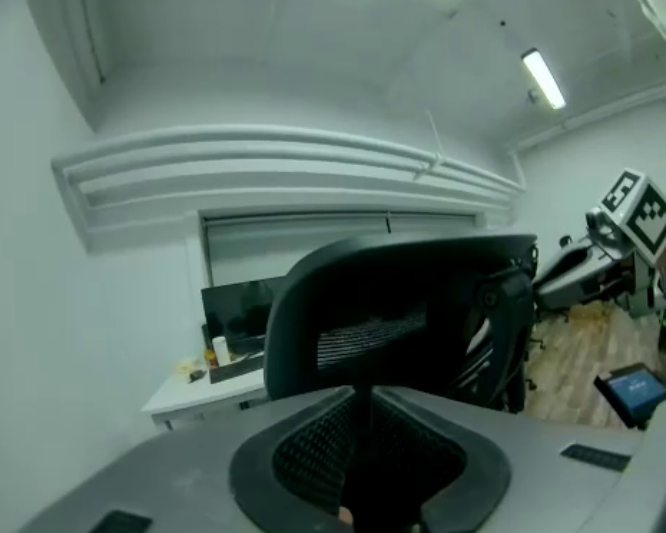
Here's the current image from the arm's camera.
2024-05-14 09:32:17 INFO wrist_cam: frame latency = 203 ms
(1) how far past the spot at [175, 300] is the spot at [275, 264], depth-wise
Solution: Subtracting the depth of the spot at [175, 300] from that of the spot at [275, 264] gives 49 cm.
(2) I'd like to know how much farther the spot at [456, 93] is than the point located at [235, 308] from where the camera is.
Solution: The difference in camera distance, the spot at [456, 93] minus the point located at [235, 308], is 76 cm.
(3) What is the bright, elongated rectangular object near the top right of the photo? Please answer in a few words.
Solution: A ceiling light.
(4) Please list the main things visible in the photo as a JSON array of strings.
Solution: ["office chair", "monitor", "white desk", "window with blind", "wall pipes", "ceiling light", "cube with black-and-white markers", "device with lit screen", "wooden floor"]
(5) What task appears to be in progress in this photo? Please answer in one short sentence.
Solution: No specific task is evident; the camera is simply facing an office chair in a room with a desk.
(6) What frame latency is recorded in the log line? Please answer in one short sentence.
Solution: The recorded frame latency is 203 ms.
